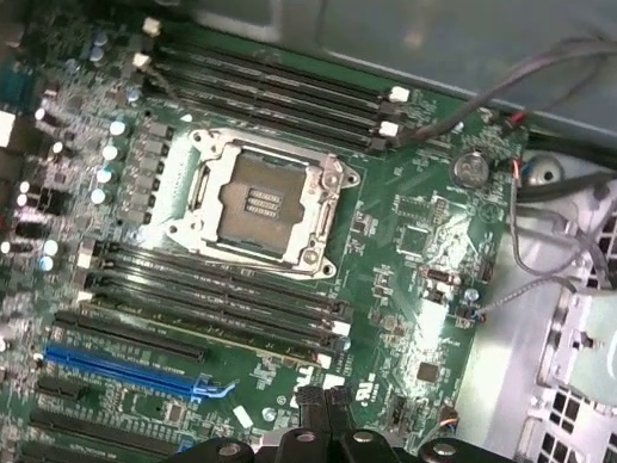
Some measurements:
What's the camera depth reading for the surface at (94, 119)?
About 28.0 cm.

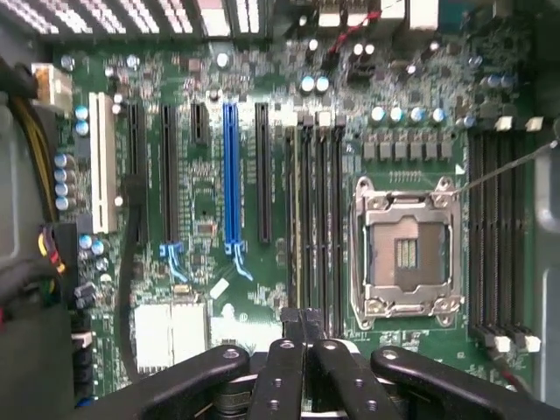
What's the camera depth reading for the surface at (433, 323)?
About 23.7 cm.

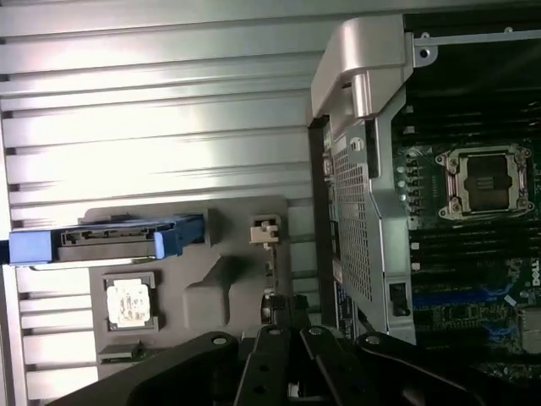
What's the camera depth reading for the surface at (403, 177)?
About 34.6 cm.

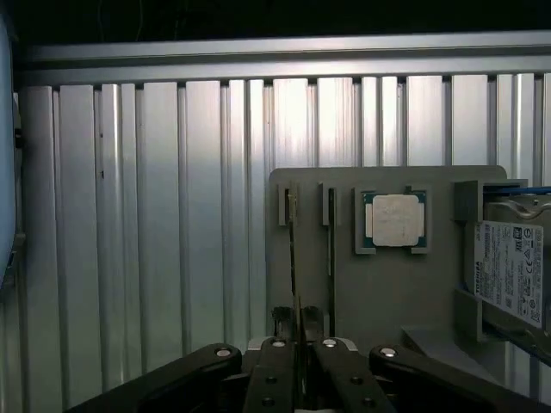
What's the camera depth reading for the surface at (380, 101)?
About 30.3 cm.

